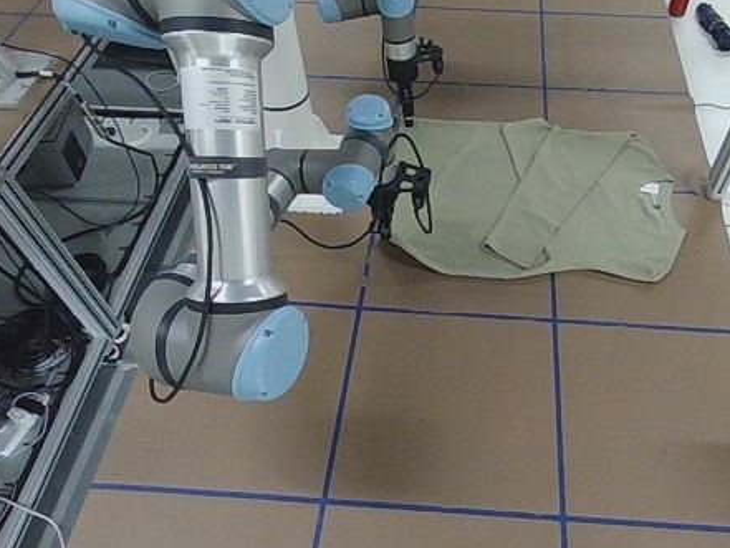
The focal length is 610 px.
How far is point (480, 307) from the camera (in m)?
1.259
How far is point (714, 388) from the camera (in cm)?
115.1
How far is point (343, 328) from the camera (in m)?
1.227
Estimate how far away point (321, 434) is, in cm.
109.2
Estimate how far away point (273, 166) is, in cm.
99.2
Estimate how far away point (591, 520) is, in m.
1.005
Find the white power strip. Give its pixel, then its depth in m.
(12, 434), 1.862 m
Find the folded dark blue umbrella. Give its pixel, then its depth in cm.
(724, 37), 197.1 cm
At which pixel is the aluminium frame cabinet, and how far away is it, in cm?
(37, 292), 207.9 cm
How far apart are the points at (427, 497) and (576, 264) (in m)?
0.599
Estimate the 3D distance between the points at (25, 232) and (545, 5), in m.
1.686
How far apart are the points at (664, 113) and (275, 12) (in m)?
1.286
